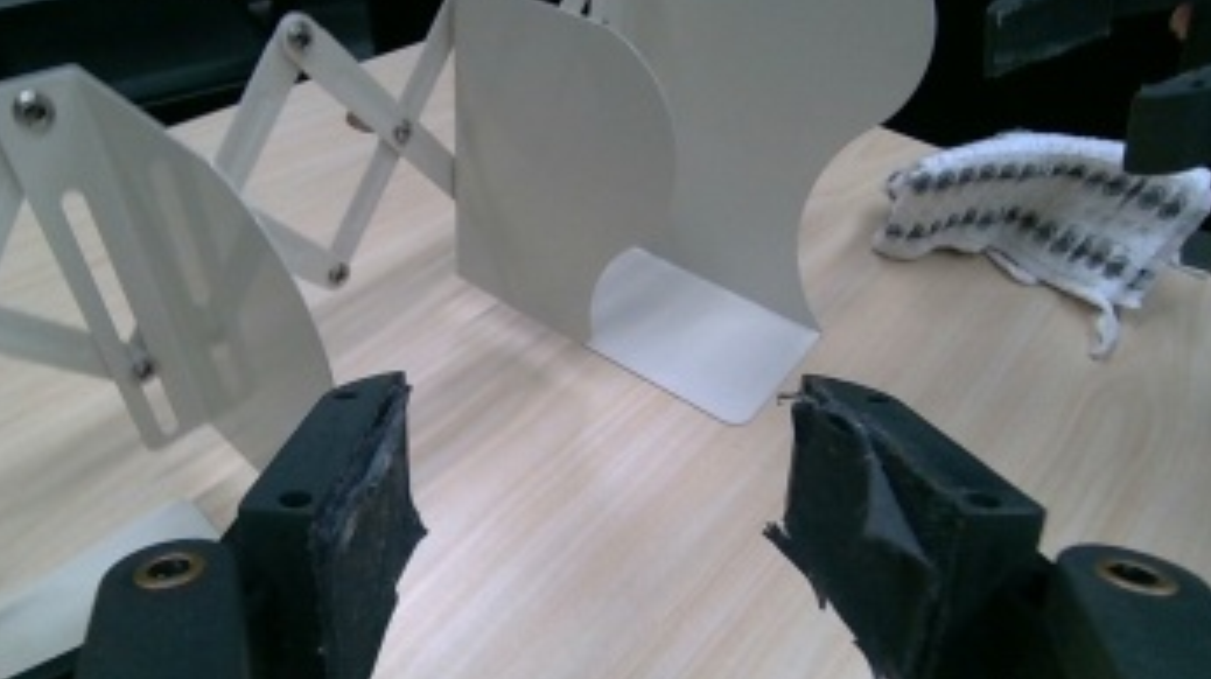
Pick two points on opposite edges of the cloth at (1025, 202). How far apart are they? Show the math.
True size ≈ 13.2 cm
Opposite edges: (932, 158), (1163, 268)
Apparent size = √((1163 − 932)² + (268 − 158)²) = 256 px
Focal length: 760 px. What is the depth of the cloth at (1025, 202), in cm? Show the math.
Depth = focal length × true size ÷ apparent size = 760 × 13.2 ÷ 256 = 39.2 cm
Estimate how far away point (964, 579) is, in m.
0.07
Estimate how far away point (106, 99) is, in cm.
19.2
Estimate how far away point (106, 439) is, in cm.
30.8
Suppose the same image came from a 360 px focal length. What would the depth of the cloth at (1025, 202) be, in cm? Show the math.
Depth = focal length × true size ÷ apparent size = 360 × 13.2 ÷ 256 = 18.6 cm
